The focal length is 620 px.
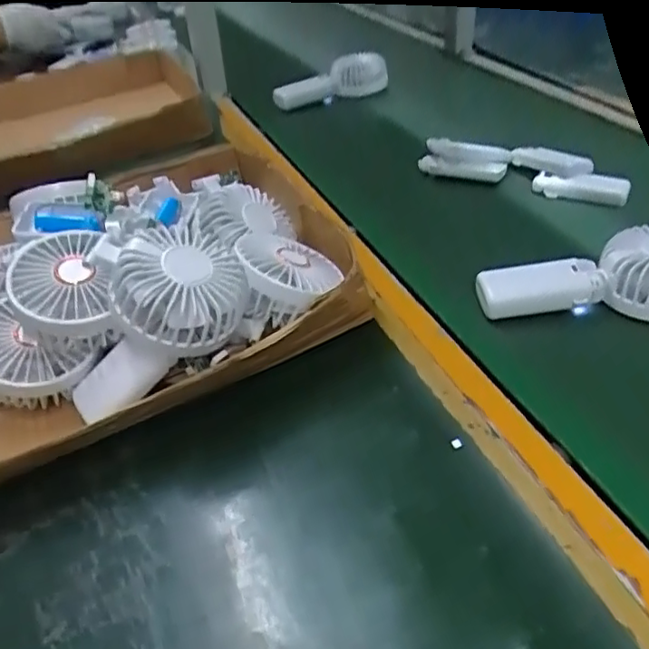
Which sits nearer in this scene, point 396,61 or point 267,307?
point 267,307

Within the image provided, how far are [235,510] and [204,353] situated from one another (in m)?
0.102

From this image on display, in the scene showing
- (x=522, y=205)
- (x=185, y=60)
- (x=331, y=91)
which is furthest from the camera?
(x=185, y=60)

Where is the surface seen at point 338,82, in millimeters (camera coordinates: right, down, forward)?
(22, -387, 987)

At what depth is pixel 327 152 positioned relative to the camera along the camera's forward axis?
1.043 meters

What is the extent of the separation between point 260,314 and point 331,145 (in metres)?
0.658

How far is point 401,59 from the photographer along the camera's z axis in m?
0.996

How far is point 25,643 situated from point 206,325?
19.5 cm

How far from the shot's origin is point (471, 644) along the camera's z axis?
0.293 metres

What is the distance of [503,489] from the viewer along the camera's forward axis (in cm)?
35.9

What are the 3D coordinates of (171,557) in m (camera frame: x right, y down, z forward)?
(-0.087, 0.132, 0.351)

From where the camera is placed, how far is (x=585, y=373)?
0.558 m

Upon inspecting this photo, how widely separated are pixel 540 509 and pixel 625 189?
1.432 feet

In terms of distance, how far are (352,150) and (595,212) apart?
1.558 ft

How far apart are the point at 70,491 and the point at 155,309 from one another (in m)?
0.127

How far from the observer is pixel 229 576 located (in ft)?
1.094

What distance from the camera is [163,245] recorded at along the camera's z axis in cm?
39.3

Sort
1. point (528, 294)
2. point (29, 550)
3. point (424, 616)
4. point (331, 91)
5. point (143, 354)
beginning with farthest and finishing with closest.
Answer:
1. point (331, 91)
2. point (528, 294)
3. point (143, 354)
4. point (29, 550)
5. point (424, 616)

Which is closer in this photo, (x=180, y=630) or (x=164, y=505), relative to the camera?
(x=180, y=630)

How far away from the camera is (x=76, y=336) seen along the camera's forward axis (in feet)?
1.370

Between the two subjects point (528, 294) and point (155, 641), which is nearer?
point (155, 641)

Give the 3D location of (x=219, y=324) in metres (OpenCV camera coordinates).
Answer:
(-0.068, 0.000, 0.400)

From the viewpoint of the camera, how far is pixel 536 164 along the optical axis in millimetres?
740
